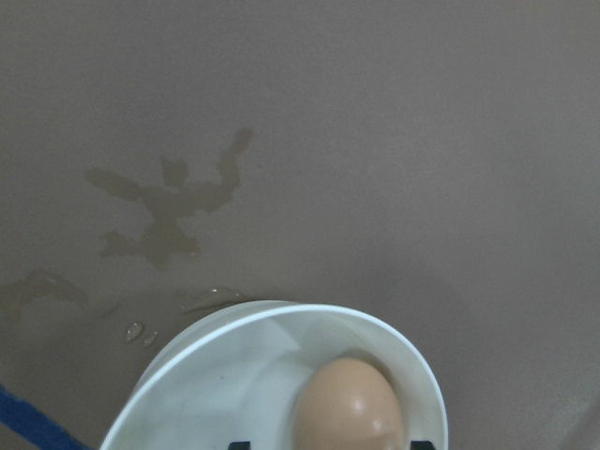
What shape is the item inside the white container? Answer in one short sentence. It is a rounded oval.
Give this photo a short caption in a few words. Brown egg in a white container
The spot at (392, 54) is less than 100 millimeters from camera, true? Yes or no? no
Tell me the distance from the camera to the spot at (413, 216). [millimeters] approx. 199 millimeters
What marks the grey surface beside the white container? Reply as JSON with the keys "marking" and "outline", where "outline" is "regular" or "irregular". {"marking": "wet patches", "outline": "irregular"}
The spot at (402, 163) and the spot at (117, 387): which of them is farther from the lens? the spot at (402, 163)
